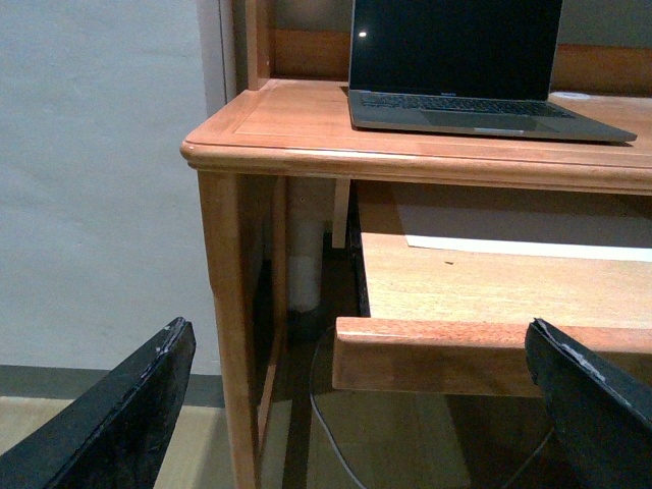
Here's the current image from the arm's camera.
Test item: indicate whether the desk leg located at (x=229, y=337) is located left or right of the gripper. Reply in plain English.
The lateral correction needed for the desk leg located at (x=229, y=337) is to the left.

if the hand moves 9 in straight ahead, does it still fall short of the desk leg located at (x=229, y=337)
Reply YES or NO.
YES

